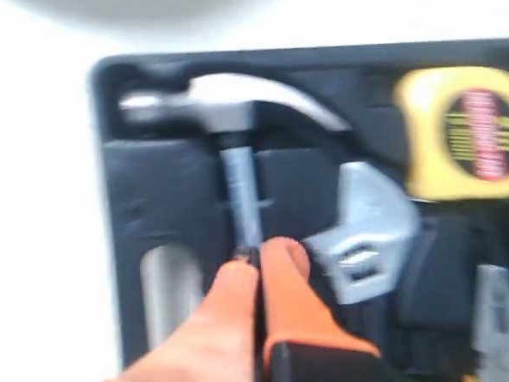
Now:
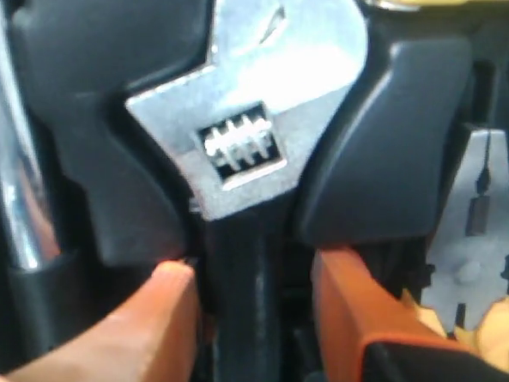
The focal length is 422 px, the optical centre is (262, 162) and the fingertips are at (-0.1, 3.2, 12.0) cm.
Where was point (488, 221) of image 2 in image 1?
out of view
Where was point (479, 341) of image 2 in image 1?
out of view
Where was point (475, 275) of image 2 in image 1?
out of view
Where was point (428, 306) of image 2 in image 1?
out of view
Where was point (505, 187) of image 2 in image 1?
out of view
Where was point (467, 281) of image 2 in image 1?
[505, 367]
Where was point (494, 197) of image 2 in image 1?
out of view
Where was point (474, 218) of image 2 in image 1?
[499, 321]
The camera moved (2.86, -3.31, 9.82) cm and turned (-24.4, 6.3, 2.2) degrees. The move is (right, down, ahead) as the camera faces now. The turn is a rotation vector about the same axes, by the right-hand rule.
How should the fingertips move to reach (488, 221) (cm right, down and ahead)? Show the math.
Same point in image 1: out of view, so can't triangulate
Estimated depth ≈ 10.6 cm
Right of the camera = (x − centre x) × depth ÷ focal length = (488 − 262) × 10.6 ÷ 422 = 5.7 cm
Down from the camera = (y − centre y) × depth ÷ focal length = (221 − 162) × 10.6 ÷ 422 = 1.5 cm
Offset = (right, down, depth) − fingertips = (5.7, 1.5, 10.6) − (-0.1, 3.2, 12.0) = (5.8, -1.7, -1.4) cm
Between the fingers? no
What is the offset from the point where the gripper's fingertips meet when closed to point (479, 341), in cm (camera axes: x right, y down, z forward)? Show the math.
Same point in image 1: out of view, so can't triangulate
Estimated depth ≈ 11.8 cm
Right of the camera = (x − centre x) × depth ÷ focal length = (479 − 262) × 11.8 ÷ 422 = 6.1 cm
Down from the camera = (y − centre y) × depth ÷ focal length = (341 − 162) × 11.8 ÷ 422 = 5.0 cm
Offset = (right, down, depth) − fingertips = (6.1, 5.0, 11.8) − (-0.1, 3.2, 12.0) = (6.2, 1.8, -0.2) cm
Between the fingers? no
